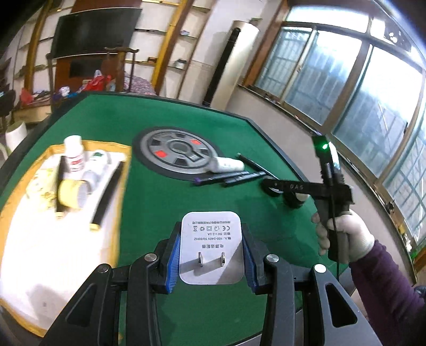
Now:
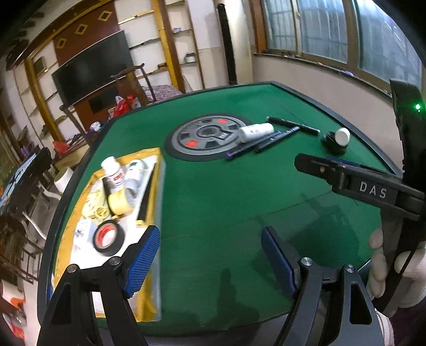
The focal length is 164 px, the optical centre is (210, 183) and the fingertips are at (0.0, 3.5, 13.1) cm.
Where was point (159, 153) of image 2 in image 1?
[129, 154]
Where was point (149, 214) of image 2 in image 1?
[107, 219]
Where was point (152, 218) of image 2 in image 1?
[111, 225]
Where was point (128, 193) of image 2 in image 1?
[84, 187]
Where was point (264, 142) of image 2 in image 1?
[232, 178]
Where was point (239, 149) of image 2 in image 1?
[208, 177]
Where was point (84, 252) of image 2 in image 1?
[21, 241]
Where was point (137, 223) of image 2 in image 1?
[90, 227]
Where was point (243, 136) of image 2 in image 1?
[216, 166]
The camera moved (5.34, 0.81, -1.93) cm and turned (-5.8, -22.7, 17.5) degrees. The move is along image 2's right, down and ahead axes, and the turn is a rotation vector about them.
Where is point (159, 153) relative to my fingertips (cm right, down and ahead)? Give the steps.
Same point in image 1: (129, 154)
Lens distortion: too large to triangulate
Depth by eye: about 30.2 cm
Right of the camera: about -9.7 cm
Down from the camera: about -5.7 cm
From the fingertips = (right, down, depth) - fingertips = (-9.7, -5.7, 30.2) - (0.0, 3.5, 13.1) = (-9.7, -9.2, 17.1) cm
Between the fingers? no
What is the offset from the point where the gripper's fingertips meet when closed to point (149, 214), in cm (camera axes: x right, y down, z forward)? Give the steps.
Same point in image 1: (107, 219)
Lens distortion: too large to triangulate
Depth by eye: about 19.4 cm
Right of the camera: about -7.7 cm
Down from the camera: about 3.8 cm
From the fingertips = (right, down, depth) - fingertips = (-7.7, 3.8, 19.4) - (0.0, 3.5, 13.1) = (-7.7, 0.3, 6.3) cm
Between the fingers? no
